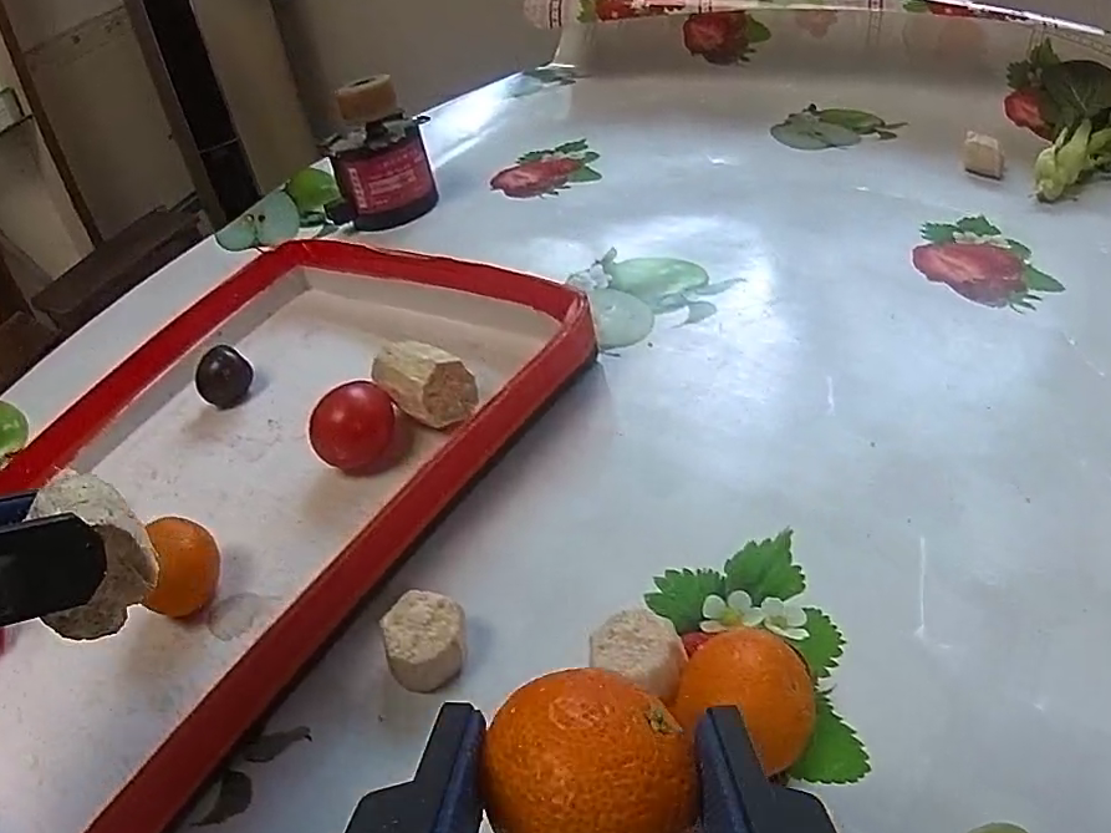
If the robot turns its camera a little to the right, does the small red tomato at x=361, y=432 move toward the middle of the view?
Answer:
no
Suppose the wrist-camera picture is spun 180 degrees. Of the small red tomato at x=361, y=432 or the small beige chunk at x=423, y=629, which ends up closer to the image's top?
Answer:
the small beige chunk
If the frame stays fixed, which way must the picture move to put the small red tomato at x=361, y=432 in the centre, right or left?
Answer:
right
